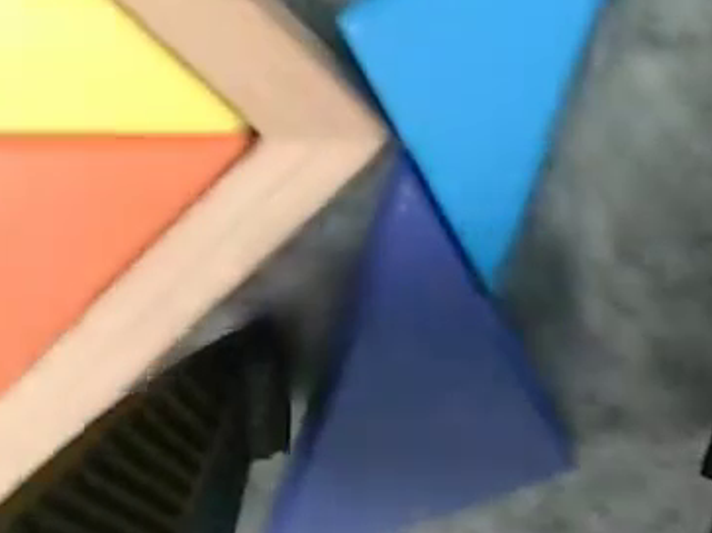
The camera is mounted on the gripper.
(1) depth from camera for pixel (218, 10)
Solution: 8.8 centimetres.
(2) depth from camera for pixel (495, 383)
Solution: 11.3 centimetres.
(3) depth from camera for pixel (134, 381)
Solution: 12.0 centimetres.
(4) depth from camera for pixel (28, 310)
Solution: 10.6 centimetres.
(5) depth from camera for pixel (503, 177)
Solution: 9.9 centimetres.
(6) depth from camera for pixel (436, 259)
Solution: 10.4 centimetres.
